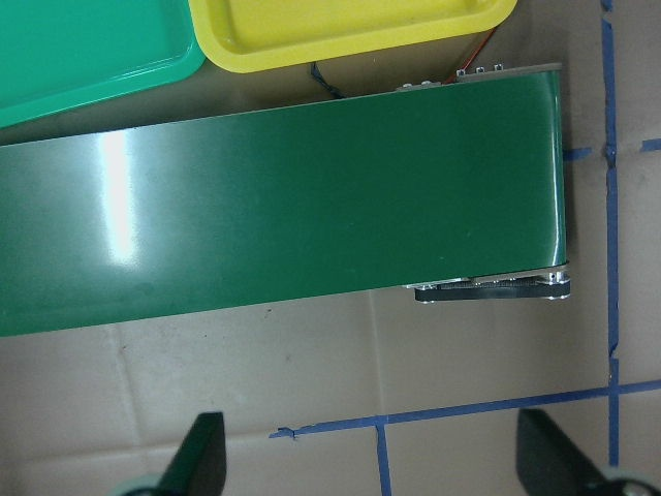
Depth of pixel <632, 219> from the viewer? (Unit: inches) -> Its depth is about 17.7 in.
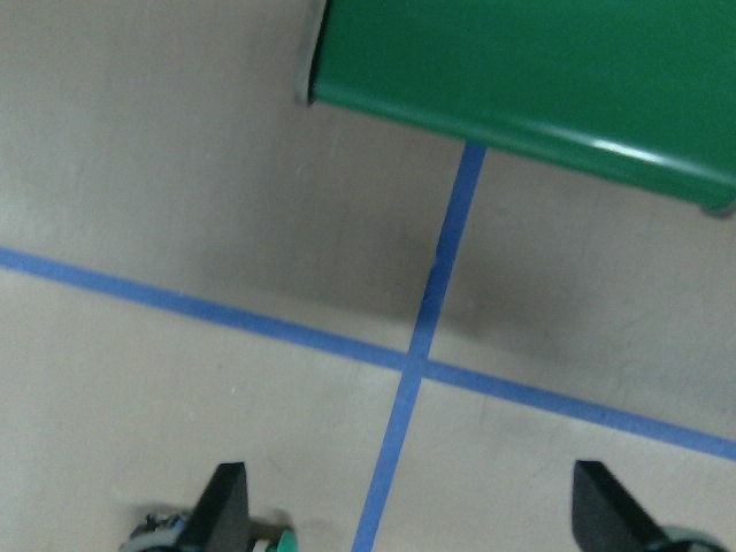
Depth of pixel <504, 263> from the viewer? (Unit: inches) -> Its depth is about 9.9 in.
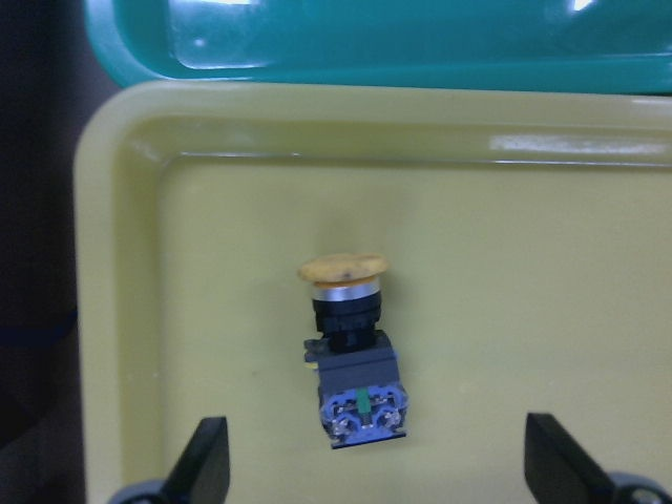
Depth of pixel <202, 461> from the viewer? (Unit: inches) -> Its depth is about 4.7 in.
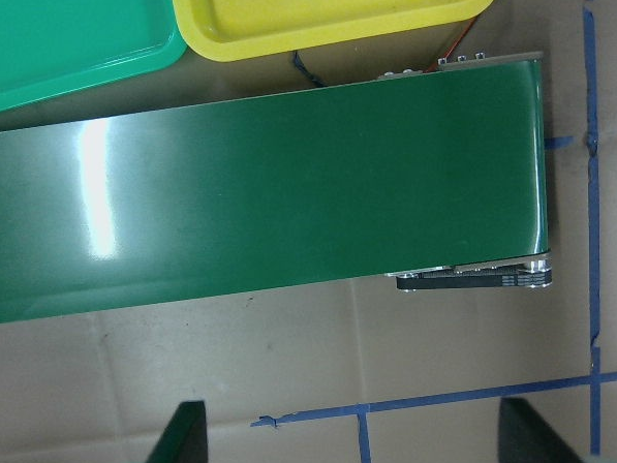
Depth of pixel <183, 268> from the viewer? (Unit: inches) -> Its depth is about 15.0 in.
